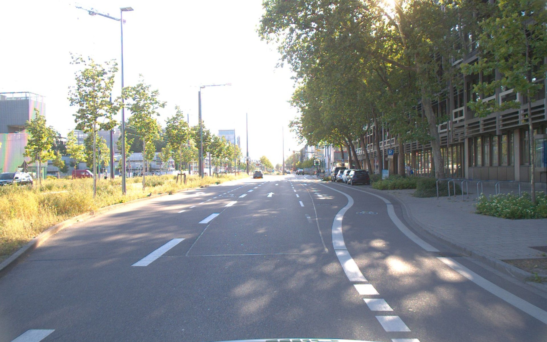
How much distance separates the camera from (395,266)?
751 centimetres

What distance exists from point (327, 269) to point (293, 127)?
7274 centimetres

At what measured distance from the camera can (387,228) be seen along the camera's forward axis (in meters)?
12.5

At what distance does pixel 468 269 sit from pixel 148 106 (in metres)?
22.1

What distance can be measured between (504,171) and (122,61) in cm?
2370

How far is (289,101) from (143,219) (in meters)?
55.5

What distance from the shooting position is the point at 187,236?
10.9 m

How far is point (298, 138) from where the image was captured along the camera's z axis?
78.5 m

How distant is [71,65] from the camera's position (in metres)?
18.1

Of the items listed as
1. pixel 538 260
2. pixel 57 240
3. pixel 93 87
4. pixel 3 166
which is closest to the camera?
pixel 538 260

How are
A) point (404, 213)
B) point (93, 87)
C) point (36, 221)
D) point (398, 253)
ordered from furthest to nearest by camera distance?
point (93, 87) > point (404, 213) > point (36, 221) > point (398, 253)

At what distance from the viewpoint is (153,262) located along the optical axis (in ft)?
25.6

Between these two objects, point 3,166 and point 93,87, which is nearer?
point 93,87

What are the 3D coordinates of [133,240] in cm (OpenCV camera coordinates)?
(-325, 155, 1033)

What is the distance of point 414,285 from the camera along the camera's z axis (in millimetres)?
6311

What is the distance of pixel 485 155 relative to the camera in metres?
32.7

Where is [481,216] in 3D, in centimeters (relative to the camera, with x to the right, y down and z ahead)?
(609, 138, 1374)

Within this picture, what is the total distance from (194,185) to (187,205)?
53.3ft

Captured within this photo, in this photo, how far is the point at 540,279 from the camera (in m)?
6.44

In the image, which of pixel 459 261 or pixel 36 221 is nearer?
pixel 459 261

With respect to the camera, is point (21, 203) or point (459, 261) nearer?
point (459, 261)

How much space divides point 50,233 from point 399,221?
31.6ft

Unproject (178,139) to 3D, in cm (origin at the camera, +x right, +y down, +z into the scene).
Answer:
(-761, -209, 3528)
